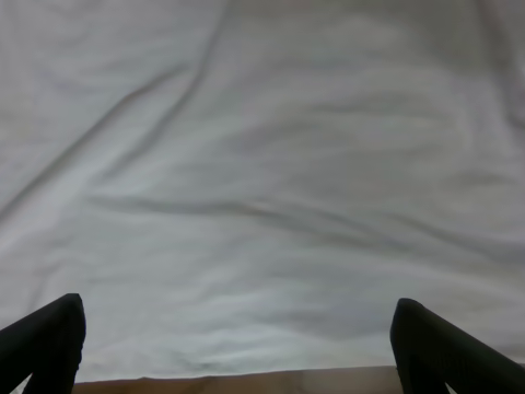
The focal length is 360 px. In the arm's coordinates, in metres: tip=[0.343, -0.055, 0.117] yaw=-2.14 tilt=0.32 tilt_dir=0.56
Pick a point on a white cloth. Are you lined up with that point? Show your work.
White cloth: pixel (245, 165)
Spot straight below the gripper: (301, 195)
Error right in the picture ≈ -0.034 m
Error up in the picture ≈ 0.016 m
Picture right, in the arm's axes = (cos(yaw), sin(yaw)) = (cos(-2.14), sin(-2.14)) = (-0.539, -0.842)
Picture up, in the arm's axes = (-sin(yaw), cos(yaw)) = (0.842, -0.539)
Move = error right × picture right + error up × picture up = -0.034 × (-0.539, -0.842) + 0.016 × (0.842, -0.539) = (0.032, 0.020) m
Goal = tip + move = (0.343, -0.055) + (0.032, 0.020) = (0.375, -0.035) m
Distance to move = √(0.032² + 0.020²) = 0.038 m
Lined up (within 0.02 m)? 0.038 ≥ 0.02, so no
